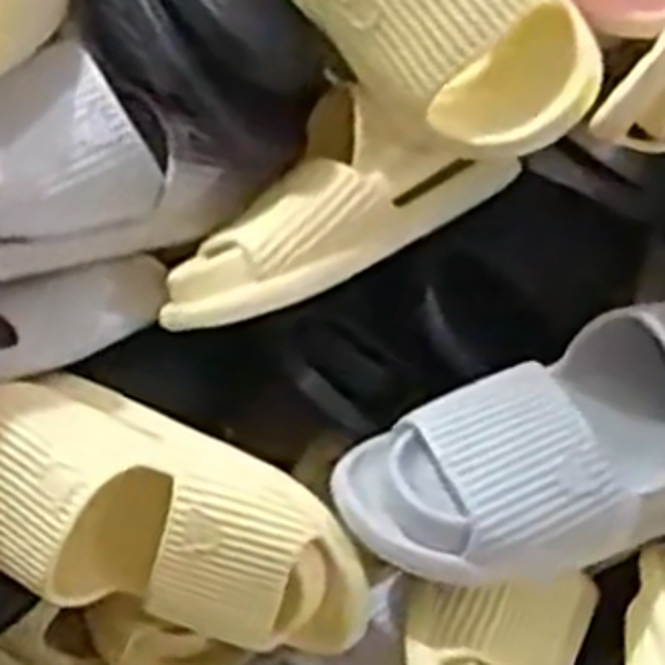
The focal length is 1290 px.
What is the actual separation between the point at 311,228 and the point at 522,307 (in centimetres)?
18.2

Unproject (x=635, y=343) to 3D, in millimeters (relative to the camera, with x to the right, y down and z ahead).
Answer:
(175, 7, 752)

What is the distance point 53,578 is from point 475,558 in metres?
0.23

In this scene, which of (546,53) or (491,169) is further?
(491,169)

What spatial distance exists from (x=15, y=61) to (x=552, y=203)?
1.161 feet

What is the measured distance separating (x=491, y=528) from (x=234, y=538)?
141 millimetres

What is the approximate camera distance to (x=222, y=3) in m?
0.73

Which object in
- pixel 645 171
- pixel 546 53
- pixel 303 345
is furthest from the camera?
pixel 645 171

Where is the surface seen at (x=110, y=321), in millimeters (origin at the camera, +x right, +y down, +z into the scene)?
(-136, -7, 785)

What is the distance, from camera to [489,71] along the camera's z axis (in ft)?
2.25

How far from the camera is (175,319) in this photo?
0.75m

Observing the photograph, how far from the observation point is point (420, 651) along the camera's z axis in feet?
2.35

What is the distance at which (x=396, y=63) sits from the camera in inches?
27.09

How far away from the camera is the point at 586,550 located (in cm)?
69.8

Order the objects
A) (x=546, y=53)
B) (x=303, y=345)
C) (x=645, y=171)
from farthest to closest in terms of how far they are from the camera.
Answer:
(x=645, y=171)
(x=303, y=345)
(x=546, y=53)

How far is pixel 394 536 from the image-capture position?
69.6 cm

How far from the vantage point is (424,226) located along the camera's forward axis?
2.569 ft

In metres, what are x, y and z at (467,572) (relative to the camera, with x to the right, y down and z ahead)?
(0.072, 0.128, 0.687)

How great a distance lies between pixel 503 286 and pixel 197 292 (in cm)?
21.7

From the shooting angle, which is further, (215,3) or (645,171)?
(645,171)

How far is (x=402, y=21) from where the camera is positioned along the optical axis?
0.68 m

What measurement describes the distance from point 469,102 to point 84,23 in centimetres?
24.7

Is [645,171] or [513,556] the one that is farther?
[645,171]
